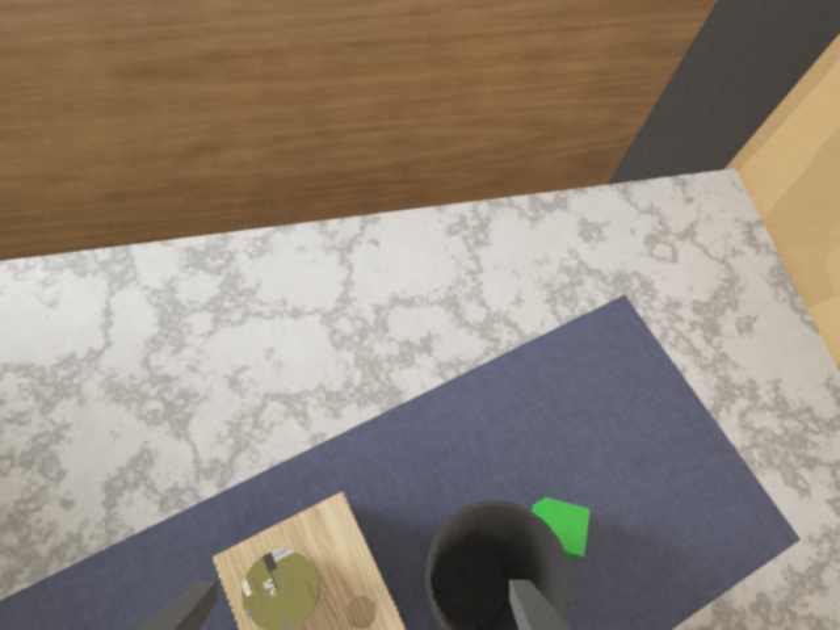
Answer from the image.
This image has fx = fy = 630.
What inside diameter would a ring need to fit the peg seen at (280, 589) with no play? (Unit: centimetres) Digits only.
4.8
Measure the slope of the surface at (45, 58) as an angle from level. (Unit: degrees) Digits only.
90
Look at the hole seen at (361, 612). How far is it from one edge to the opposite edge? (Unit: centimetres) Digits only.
2.0
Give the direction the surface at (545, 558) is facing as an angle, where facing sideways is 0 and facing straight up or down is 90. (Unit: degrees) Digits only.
7
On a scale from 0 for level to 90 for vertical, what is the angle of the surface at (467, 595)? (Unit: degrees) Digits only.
0
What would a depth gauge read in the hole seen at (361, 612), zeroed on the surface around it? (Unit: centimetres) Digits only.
0.8
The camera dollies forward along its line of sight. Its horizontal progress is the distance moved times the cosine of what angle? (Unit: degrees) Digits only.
64
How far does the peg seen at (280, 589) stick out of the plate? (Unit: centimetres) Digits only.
2.2
